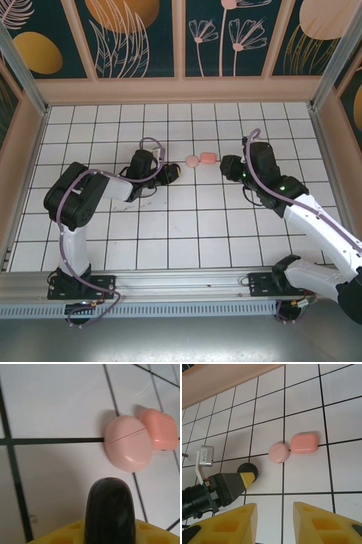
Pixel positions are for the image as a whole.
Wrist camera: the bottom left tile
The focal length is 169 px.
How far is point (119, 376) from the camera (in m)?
0.18
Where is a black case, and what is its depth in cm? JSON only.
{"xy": [109, 504], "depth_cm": 6.4}
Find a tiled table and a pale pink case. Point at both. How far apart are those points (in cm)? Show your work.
Tiled table: at (57, 402), depth ≈ 12.0 cm
Pale pink case: at (128, 443), depth ≈ 13.2 cm
Offset across the image ≈ 5.9 cm
Depth offset = 13.2 - 12.0 = 1.2 cm
Distance = sqrt(offset across the image^2 + depth offset^2) = sqrt(5.9^2 + 1.2^2) = 6.0 cm
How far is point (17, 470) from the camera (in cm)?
9.1
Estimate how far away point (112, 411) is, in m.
0.16
